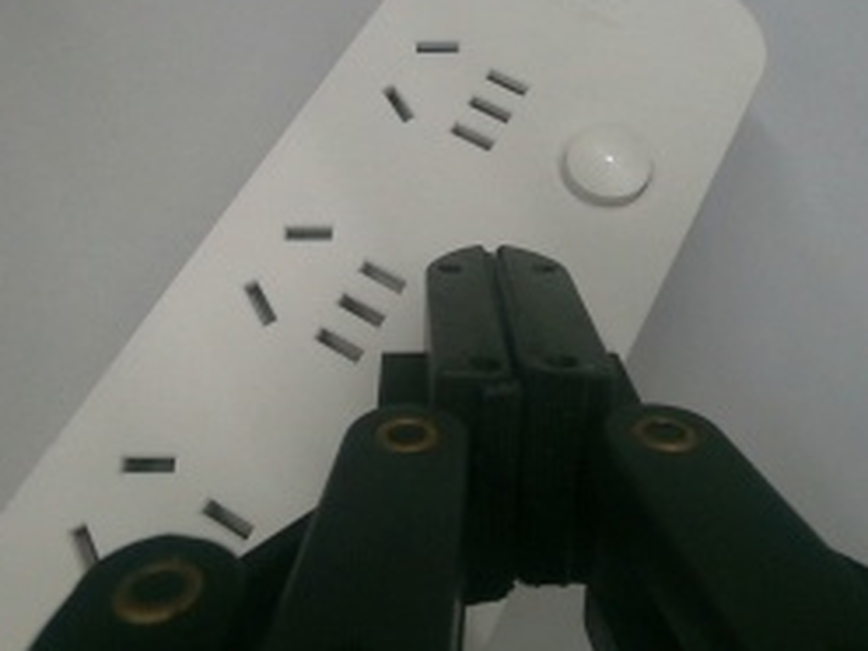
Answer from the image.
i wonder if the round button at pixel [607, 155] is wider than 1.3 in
no
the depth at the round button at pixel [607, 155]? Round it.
It's about 0.13 m away.
